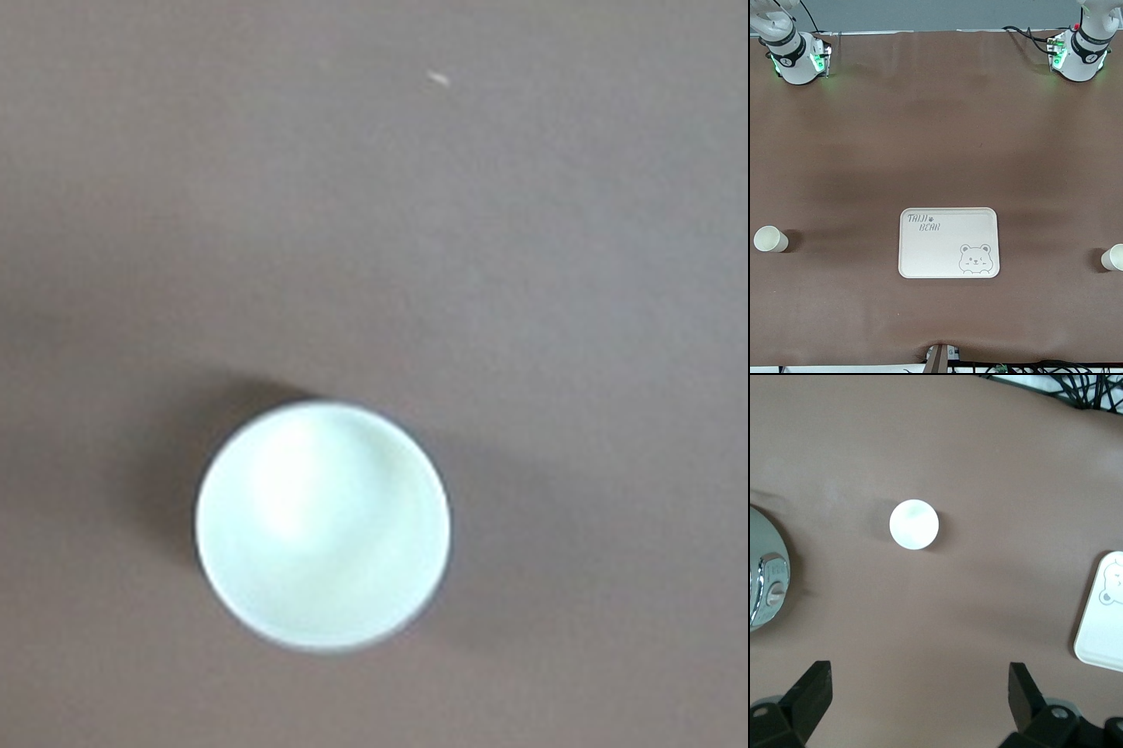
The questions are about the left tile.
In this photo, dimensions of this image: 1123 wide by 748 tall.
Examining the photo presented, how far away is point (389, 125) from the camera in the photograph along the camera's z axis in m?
0.476

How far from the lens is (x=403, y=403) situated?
0.486 meters

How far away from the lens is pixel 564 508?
1.609ft

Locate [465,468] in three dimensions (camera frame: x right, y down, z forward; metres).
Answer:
(0.031, 0.035, 0.488)

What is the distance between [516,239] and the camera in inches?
18.94

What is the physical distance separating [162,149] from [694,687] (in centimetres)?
27.4

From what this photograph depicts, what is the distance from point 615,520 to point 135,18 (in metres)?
0.245

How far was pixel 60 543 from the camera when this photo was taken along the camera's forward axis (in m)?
0.484

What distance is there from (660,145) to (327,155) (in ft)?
0.370

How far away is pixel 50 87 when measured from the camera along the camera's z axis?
47.0 cm

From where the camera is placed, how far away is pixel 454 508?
0.489m

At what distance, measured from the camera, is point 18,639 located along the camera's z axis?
19.16 inches

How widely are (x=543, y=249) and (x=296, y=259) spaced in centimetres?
8.6

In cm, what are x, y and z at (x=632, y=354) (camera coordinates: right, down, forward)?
(8.9, -0.5, 48.6)

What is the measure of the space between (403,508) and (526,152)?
0.436 feet

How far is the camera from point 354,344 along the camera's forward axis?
1.583 feet

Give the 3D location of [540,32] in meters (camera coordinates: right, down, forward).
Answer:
(0.054, -0.114, 0.476)

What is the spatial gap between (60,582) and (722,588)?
242 mm
